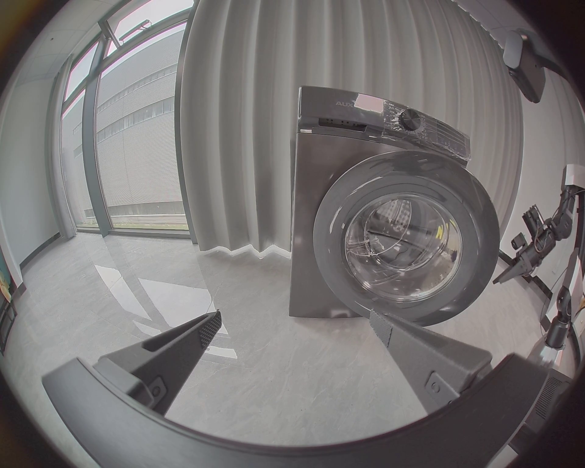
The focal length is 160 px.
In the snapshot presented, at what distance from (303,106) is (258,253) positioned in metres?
0.978

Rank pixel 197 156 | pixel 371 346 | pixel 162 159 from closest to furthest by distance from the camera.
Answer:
pixel 371 346
pixel 197 156
pixel 162 159

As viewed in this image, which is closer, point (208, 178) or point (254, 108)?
point (254, 108)

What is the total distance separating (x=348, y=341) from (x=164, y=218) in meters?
1.719

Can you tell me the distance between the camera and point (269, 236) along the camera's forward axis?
107.5cm

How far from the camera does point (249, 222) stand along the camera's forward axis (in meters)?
1.036

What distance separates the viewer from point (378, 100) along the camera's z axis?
29.7 cm

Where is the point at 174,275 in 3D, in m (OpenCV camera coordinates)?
(-0.766, 0.268, 0.865)

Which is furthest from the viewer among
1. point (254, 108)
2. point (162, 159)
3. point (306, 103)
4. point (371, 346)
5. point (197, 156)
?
point (162, 159)

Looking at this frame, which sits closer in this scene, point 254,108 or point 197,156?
point 254,108

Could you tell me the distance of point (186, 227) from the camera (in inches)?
51.35

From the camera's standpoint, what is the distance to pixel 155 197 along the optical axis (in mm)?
1141

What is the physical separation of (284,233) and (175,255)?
862mm

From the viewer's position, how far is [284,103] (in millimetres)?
696

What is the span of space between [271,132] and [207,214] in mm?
674

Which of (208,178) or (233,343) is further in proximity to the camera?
(208,178)

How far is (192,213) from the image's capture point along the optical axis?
948 mm

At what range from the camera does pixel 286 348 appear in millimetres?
551

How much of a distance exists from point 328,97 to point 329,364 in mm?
849

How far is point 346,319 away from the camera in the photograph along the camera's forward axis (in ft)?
2.212

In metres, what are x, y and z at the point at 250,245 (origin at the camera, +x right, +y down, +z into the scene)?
(-0.312, 0.086, 1.166)

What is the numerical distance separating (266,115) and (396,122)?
2.267ft

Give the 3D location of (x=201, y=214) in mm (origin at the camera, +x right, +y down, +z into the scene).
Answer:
(-614, -131, 986)
